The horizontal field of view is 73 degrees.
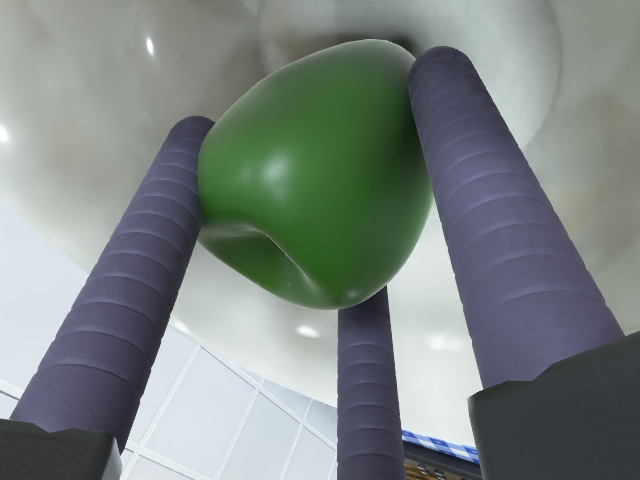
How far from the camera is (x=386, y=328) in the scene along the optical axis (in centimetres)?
13.1

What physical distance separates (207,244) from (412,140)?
0.059 metres

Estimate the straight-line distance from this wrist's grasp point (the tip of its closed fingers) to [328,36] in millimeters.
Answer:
46

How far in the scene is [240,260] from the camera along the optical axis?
119 millimetres

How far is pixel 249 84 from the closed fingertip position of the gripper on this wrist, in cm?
6.2

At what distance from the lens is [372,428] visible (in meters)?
0.107

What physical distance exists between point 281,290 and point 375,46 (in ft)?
0.234

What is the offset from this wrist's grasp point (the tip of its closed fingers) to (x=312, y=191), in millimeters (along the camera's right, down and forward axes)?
(-5, 16, -45)

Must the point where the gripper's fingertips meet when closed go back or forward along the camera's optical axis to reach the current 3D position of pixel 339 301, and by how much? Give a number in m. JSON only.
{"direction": "back", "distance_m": 0.035}

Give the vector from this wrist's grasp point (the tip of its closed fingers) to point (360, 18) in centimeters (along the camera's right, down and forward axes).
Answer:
(1.0, -4.6, 0.3)

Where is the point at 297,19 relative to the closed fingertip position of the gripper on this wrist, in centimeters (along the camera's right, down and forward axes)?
(-1.1, -5.0, 1.1)

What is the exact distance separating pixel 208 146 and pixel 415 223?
5.5 cm

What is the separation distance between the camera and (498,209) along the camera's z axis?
0.062m

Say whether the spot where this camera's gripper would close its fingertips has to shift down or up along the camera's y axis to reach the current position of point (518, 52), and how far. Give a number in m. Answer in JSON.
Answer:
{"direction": "up", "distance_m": 0.031}

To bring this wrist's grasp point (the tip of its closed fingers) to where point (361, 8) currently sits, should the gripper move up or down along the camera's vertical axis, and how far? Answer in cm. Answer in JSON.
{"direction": "up", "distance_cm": 4.8}

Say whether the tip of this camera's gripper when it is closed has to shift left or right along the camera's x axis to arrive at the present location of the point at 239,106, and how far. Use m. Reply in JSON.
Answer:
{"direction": "left", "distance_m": 0.024}

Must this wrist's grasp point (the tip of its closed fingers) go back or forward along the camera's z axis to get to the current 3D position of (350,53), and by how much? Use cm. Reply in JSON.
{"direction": "back", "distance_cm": 2.5}

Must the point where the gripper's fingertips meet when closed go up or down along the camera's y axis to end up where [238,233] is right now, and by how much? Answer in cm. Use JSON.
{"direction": "down", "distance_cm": 2.4}

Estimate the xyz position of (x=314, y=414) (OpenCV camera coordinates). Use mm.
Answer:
(-7, 223, 552)

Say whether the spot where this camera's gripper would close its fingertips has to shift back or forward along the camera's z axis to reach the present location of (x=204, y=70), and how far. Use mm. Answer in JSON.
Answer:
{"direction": "forward", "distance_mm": 28}
